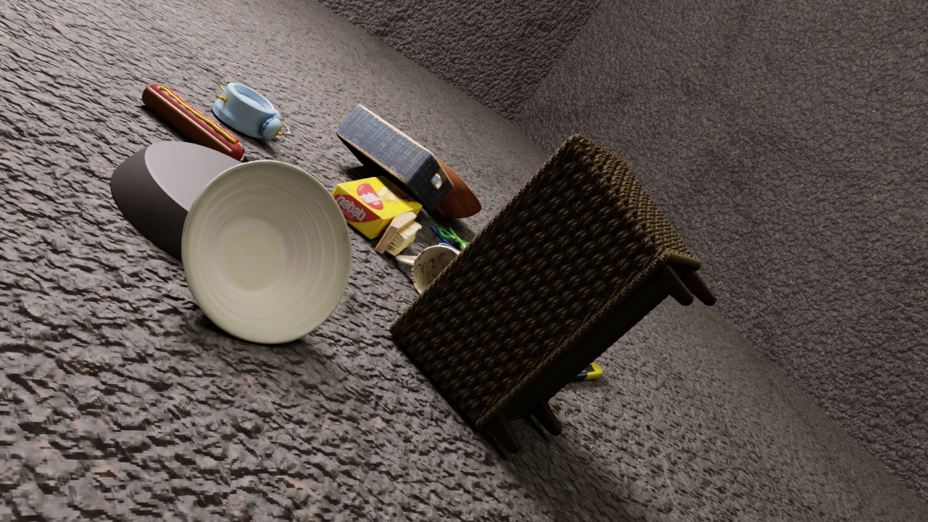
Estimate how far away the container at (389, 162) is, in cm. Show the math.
Edges: (344, 120), (447, 194)
Physical size across the line of sight ~ 23.0 cm
Size in the image = sqrt((447 - 344)**2 + (194 - 120)**2) = 127 px
Focal length ~ 670 px
Depth = focal length * physical size / size in the image = 670 * 23.0 / 127 = 121.3 cm
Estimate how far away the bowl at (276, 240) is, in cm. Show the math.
Edges: (265, 160), (265, 344)
Physical size across the line of sight ~ 18.2 cm
Size in the image = 344 - 160 = 184 px
Depth = focal length * physical size / size in the image = 670 * 18.2 / 184 = 66.3 cm
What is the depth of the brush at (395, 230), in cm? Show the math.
Edges: (408, 212), (382, 253)
Physical size across the line of sight ~ 7.5 cm
Size in the image = sqrt((408 - 382)**2 + (253 - 212)**2) = 49 px
Depth = focal length * physical size / size in the image = 670 * 7.5 / 49 = 102.6 cm
